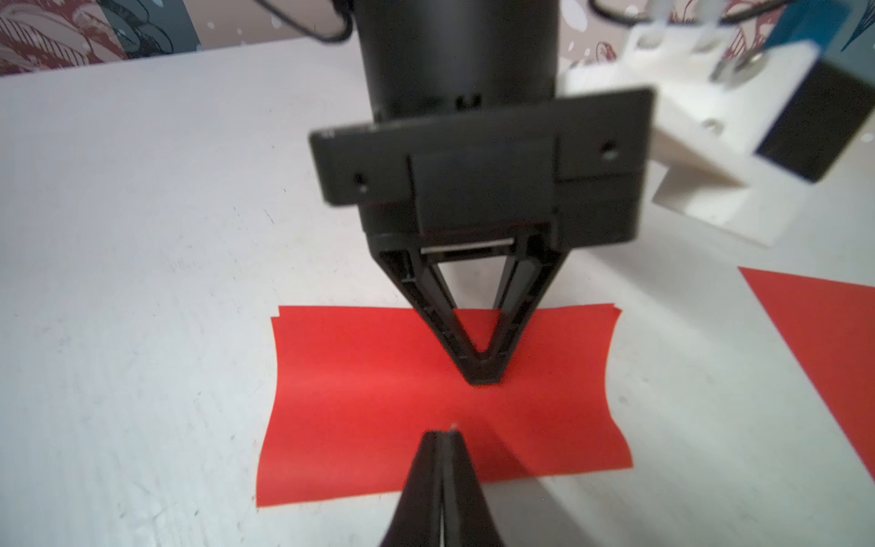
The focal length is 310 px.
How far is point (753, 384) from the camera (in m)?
0.153
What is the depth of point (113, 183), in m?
0.219
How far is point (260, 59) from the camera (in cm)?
39.0
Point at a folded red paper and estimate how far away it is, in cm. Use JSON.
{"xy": [350, 402], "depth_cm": 13.5}
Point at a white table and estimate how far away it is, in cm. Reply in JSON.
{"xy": [141, 236], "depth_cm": 18.8}
